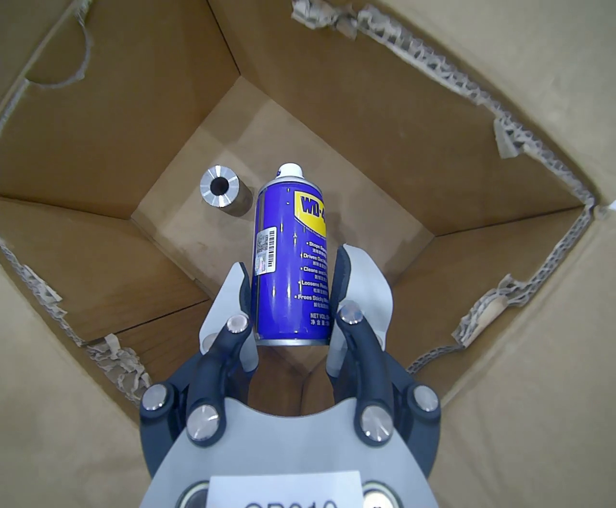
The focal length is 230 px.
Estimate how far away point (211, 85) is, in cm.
24.2
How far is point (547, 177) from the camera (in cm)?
9.9
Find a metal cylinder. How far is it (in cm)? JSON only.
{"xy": [223, 191], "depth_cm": 22.7}
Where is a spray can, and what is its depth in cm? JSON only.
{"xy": [289, 307], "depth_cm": 9.8}
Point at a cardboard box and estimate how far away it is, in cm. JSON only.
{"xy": [125, 99], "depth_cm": 18.4}
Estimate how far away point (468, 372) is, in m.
0.102
